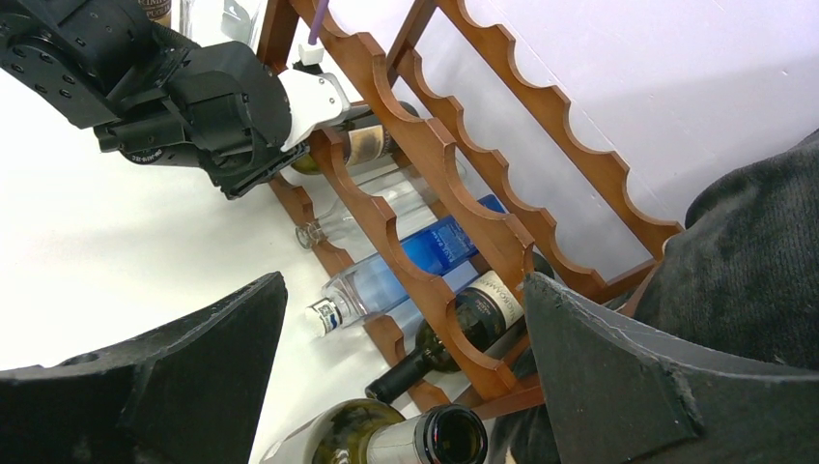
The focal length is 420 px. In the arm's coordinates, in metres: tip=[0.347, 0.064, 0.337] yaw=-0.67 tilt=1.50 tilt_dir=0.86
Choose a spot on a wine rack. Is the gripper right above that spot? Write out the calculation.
Wine rack: at (504, 234)
Spot straight below the gripper: (243, 427)
Error right in the picture ≈ 0.120 m
Error up in the picture ≈ 0.101 m
Picture right, in the arm's axes = (cos(yaw), sin(yaw)) = (cos(-0.67), sin(-0.67)) = (0.784, -0.621)
Picture up, in the arm's axes = (-sin(yaw), cos(yaw)) = (0.621, 0.784)
Move = error right * picture right + error up * picture up = 0.120 * (0.784, -0.621) + 0.101 * (0.621, 0.784) = (0.157, 0.005) m
New position = tip + move = (0.347, 0.064) + (0.157, 0.005) = (0.504, 0.069) m
Length of the move = sqrt(0.157^2 + 0.005^2) = 0.157 m
Lined up (within 0.02 m)? 0.157 >= 0.02, so no
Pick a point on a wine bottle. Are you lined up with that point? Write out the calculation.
Wine bottle: at (365, 290)
Spot straight below the gripper: (243, 427)
Error right in the picture ≈ 0.078 m
Error up in the picture ≈ 0.119 m
Picture right, in the arm's axes = (cos(yaw), sin(yaw)) = (cos(-0.67), sin(-0.67)) = (0.784, -0.621)
Picture up, in the arm's axes = (-sin(yaw), cos(yaw)) = (0.621, 0.784)
Move = error right * picture right + error up * picture up = 0.078 * (0.784, -0.621) + 0.119 * (0.621, 0.784) = (0.135, 0.045) m
New position = tip + move = (0.347, 0.064) + (0.135, 0.045) = (0.482, 0.109) m
Length of the move = sqrt(0.135^2 + 0.045^2) = 0.142 m
Lined up (within 0.02 m)? 0.142 >= 0.02, so no
